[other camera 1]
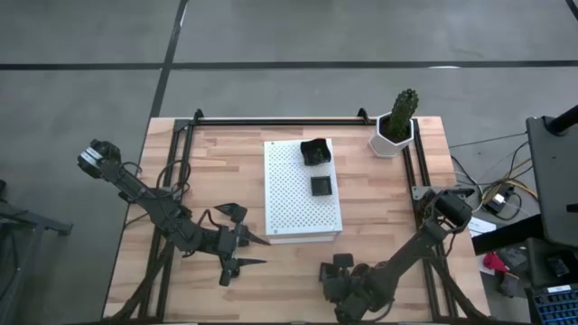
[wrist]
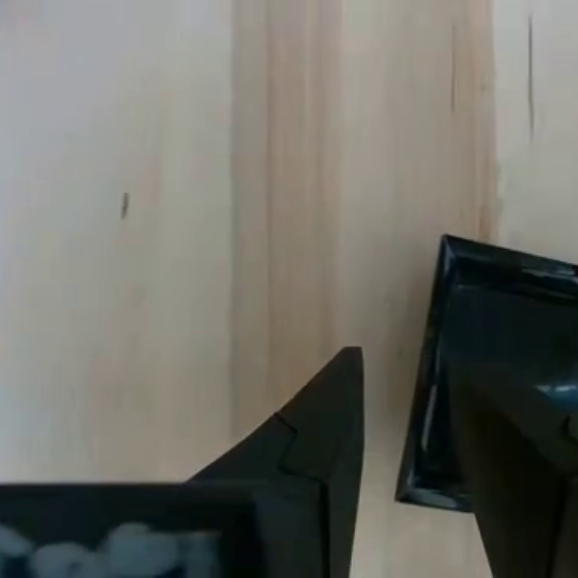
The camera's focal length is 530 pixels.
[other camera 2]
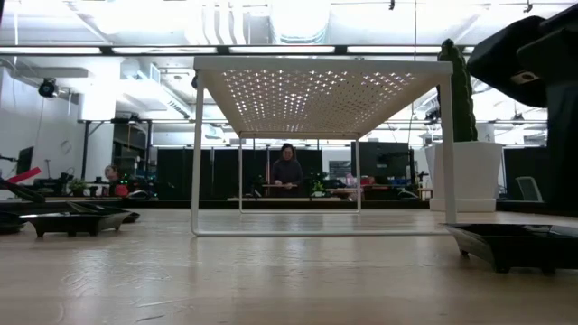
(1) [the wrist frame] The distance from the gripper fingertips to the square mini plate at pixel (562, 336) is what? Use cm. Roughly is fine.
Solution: 4cm
